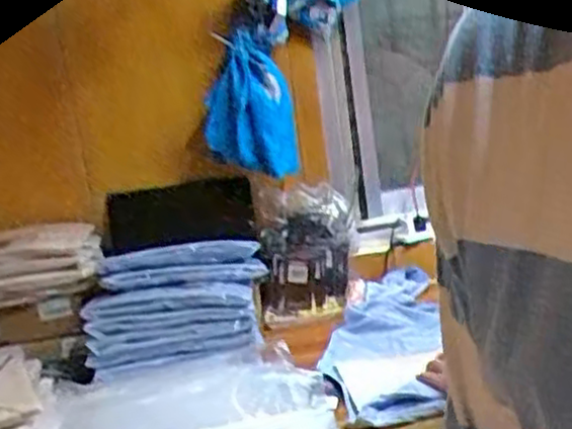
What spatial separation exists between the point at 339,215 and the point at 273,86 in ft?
0.867

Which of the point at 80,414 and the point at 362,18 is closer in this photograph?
the point at 80,414

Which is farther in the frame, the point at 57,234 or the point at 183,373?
the point at 57,234

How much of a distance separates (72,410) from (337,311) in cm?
55.0

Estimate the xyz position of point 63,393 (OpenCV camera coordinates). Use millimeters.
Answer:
(-323, 260, 1133)

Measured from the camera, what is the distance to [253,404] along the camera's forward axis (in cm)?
99.2

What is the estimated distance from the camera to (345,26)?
5.033 feet

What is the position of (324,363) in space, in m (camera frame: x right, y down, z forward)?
(0.059, 0.230, 1.185)

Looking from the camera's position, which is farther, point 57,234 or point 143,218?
point 143,218

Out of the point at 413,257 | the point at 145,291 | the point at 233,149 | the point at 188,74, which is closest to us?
the point at 145,291

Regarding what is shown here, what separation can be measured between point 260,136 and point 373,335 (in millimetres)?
397

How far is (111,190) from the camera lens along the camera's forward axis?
153.3cm

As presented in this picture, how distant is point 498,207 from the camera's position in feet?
0.929

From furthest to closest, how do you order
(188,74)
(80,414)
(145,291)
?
(188,74), (145,291), (80,414)

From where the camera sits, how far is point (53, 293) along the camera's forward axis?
131.8 centimetres

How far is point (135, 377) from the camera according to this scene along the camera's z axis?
44.25 inches

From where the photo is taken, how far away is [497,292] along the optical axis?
11.17 inches

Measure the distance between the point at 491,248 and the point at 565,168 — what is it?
0.049 m

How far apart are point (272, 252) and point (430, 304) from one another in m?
0.302

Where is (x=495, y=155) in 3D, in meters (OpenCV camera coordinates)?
(0.081, -0.023, 0.294)

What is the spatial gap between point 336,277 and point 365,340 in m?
0.188

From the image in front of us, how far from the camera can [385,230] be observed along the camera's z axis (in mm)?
1604

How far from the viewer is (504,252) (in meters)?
0.274
